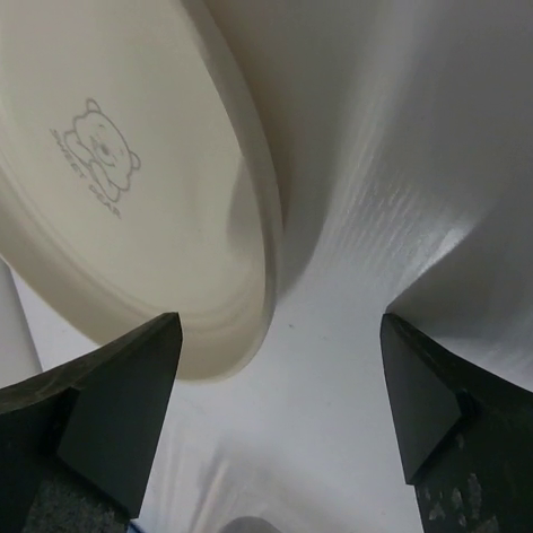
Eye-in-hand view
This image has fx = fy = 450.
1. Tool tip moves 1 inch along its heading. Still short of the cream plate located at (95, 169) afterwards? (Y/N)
Y
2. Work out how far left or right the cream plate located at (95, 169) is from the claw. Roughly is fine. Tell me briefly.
It's 3 inches left.
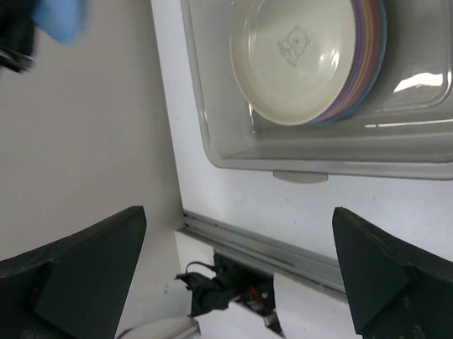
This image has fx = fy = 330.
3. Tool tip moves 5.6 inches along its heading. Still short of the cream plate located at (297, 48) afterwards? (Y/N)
Y
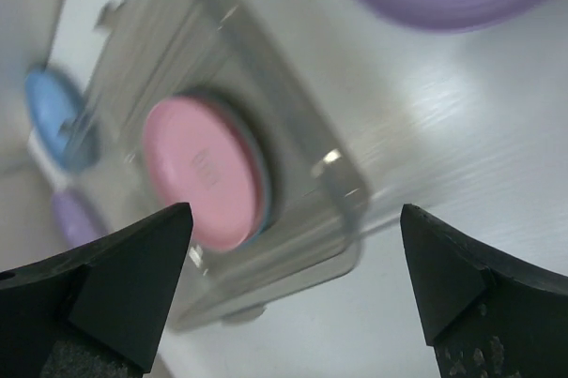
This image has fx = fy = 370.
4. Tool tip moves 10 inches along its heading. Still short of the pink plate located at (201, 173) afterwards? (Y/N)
N
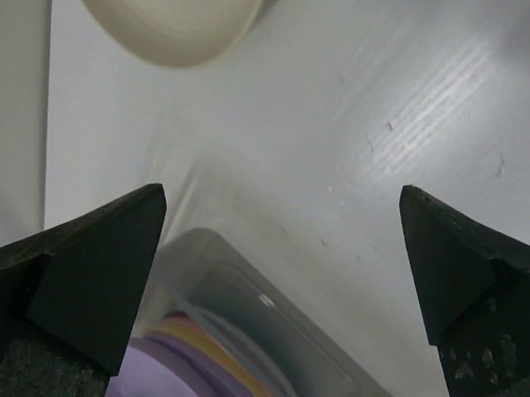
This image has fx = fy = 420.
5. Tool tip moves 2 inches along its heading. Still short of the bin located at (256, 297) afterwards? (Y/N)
Y
